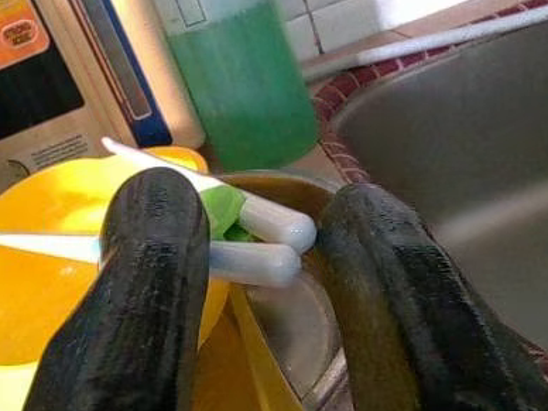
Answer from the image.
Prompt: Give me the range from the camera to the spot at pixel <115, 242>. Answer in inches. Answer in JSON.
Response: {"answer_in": 3.0}

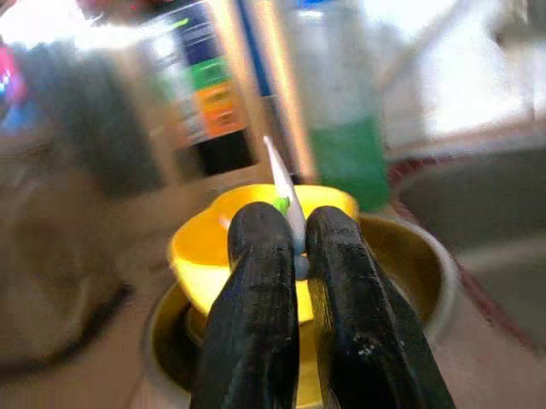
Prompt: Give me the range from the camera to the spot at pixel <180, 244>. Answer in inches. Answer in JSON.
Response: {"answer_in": 7.9}

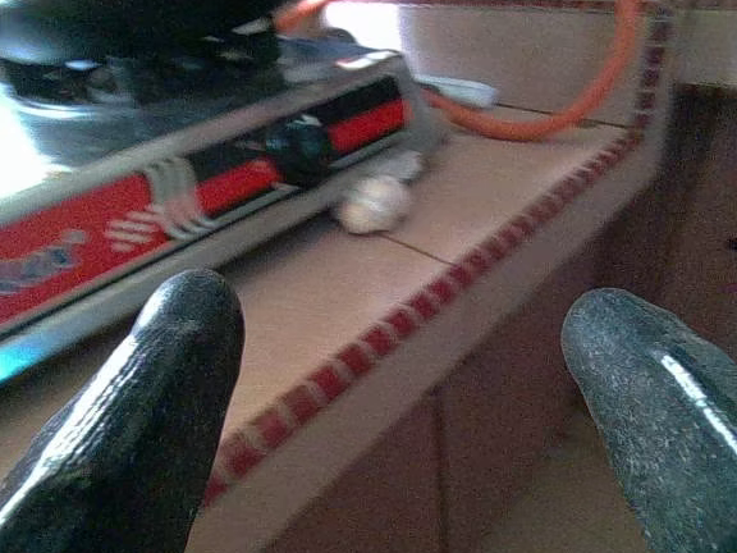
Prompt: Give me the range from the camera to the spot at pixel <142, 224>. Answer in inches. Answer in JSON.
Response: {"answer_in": 11.6}

